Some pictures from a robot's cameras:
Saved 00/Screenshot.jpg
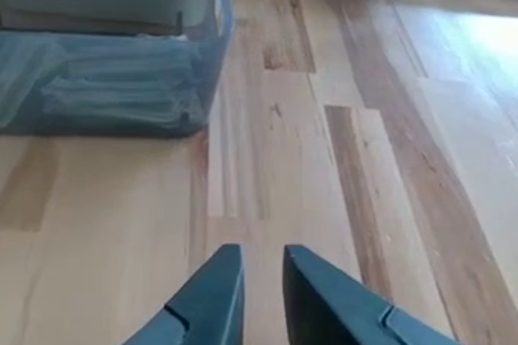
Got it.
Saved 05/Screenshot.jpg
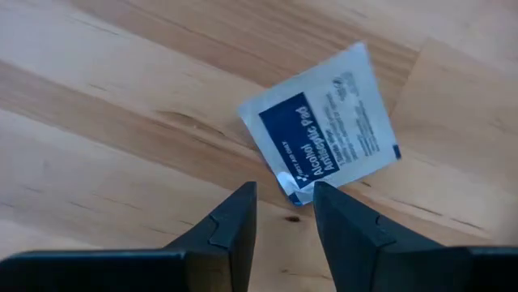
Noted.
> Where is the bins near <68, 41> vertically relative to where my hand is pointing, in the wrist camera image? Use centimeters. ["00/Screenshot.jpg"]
3 cm up
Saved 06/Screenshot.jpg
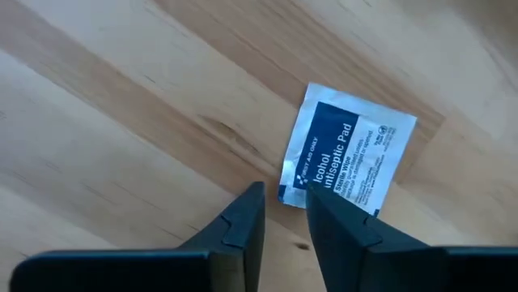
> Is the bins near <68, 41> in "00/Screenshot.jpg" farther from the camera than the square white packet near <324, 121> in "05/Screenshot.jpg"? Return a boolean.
true
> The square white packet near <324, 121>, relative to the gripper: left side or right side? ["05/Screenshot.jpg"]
right
